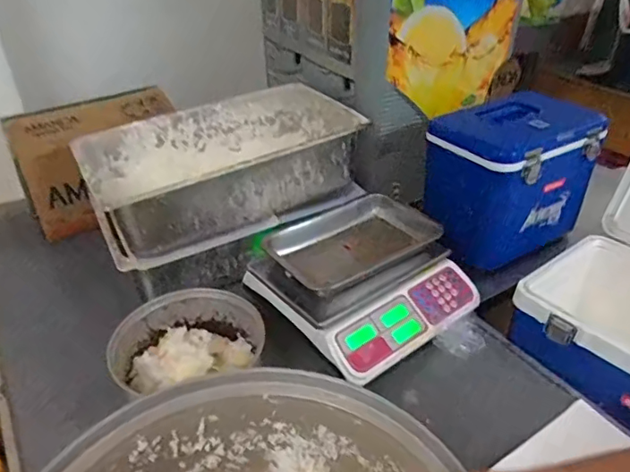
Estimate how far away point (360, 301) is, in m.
0.942
